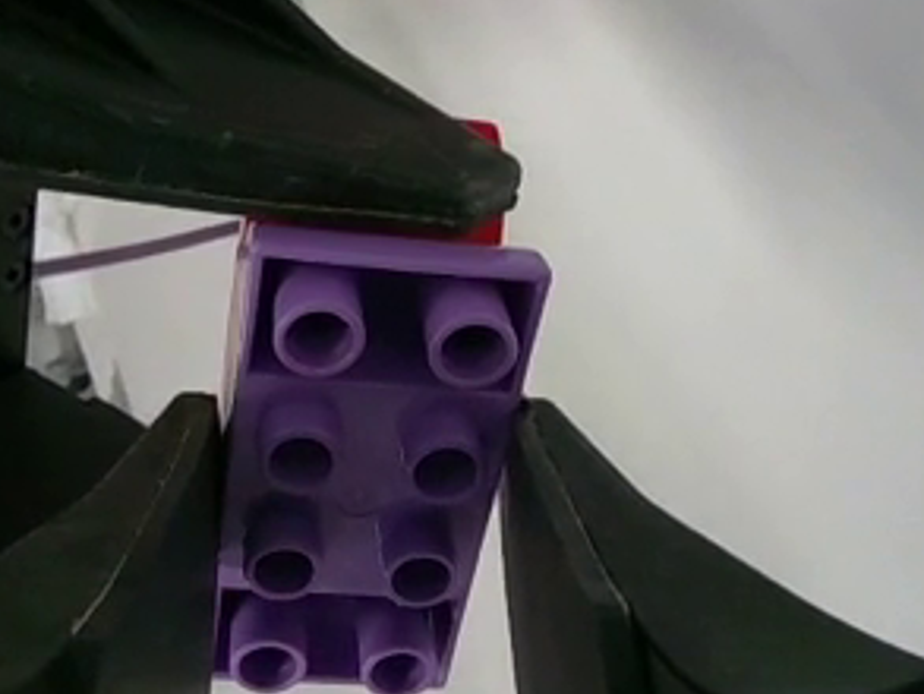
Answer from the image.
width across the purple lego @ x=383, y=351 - 0.03 m
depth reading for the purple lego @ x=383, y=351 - 0.13 m
